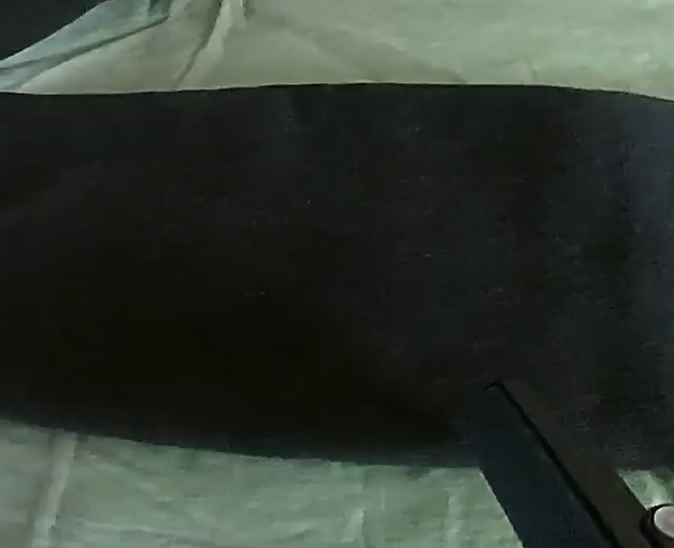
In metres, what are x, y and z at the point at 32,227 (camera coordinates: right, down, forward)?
(-0.089, -0.012, 0.175)

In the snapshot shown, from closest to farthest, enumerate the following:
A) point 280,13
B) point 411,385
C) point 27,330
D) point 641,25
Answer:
point 411,385 < point 27,330 < point 641,25 < point 280,13

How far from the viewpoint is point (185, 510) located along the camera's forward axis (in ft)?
0.444

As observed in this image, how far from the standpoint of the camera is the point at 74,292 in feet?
0.540

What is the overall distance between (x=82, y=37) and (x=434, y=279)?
0.211 metres

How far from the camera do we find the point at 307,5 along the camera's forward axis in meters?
0.244

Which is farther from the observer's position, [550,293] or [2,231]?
[2,231]

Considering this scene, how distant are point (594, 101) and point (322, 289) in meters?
0.093

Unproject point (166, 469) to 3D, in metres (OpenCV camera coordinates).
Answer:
(-0.038, 0.046, 0.142)

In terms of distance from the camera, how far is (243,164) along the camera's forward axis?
0.593 feet

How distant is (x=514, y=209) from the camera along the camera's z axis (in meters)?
0.159

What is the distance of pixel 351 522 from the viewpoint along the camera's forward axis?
5.08 inches

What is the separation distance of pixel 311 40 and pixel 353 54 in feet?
0.063

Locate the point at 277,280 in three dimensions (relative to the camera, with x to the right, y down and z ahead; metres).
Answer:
(-0.015, 0.002, 0.158)

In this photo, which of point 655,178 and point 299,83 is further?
point 299,83

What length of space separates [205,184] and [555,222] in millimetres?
95

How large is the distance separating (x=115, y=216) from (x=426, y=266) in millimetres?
87

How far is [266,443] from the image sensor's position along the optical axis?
0.139 m

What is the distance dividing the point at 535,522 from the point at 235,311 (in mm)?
90

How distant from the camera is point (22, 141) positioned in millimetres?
198

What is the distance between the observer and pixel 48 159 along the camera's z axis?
0.630ft

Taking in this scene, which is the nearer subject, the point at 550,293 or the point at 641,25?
the point at 550,293

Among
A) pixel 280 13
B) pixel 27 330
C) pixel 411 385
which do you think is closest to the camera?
pixel 411 385
